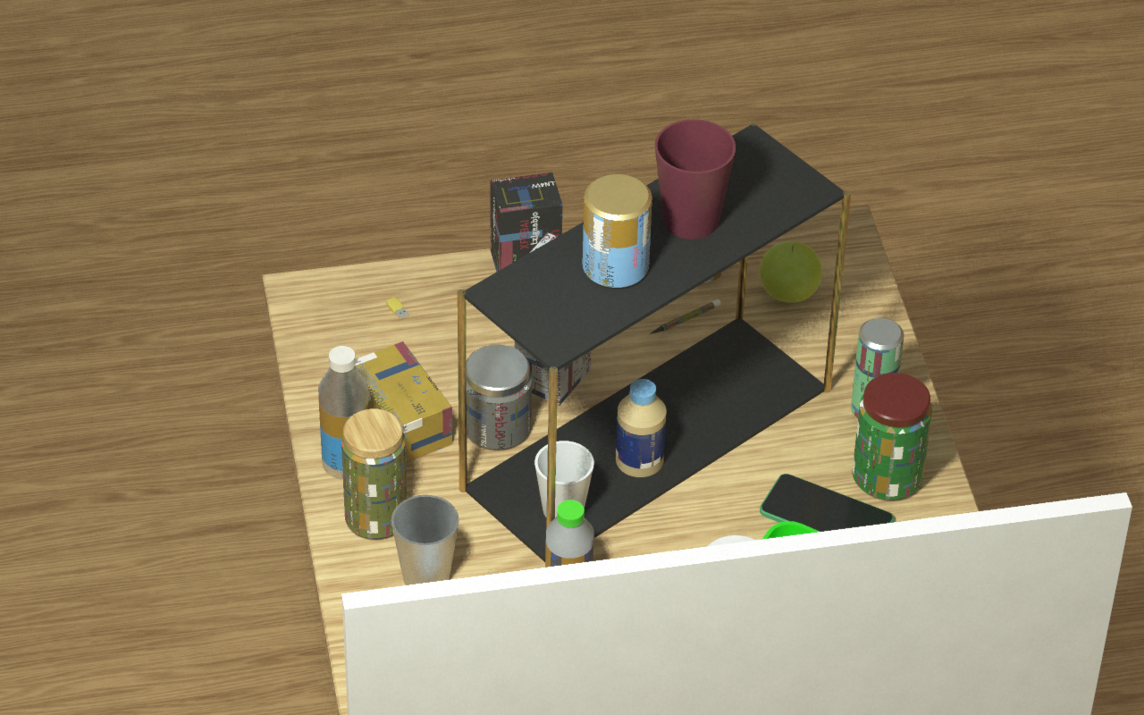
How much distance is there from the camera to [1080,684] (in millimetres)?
3616

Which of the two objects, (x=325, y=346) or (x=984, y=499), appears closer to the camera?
(x=325, y=346)

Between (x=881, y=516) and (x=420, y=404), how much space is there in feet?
1.818

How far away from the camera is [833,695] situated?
3551 millimetres

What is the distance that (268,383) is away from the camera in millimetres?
5363

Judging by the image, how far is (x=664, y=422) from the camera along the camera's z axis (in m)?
3.960

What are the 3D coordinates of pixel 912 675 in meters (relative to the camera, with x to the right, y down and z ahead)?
(0.354, 0.331, 3.551)

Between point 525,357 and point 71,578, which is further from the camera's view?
point 71,578

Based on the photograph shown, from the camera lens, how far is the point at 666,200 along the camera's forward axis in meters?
3.797

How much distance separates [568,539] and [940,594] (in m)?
0.510

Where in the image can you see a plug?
(397, 307)

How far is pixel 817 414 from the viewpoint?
4.085m

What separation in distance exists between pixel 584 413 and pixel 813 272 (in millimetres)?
346

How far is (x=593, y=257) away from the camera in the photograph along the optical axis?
374.5 centimetres

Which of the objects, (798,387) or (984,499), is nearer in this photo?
(798,387)

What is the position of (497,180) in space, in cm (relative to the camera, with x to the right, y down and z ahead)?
(-9.2, -21.7, 418.7)

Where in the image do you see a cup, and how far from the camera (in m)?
(424, 538), 3.888 m

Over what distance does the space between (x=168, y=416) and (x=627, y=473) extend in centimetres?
148.2

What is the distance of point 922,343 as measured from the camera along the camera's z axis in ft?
17.884
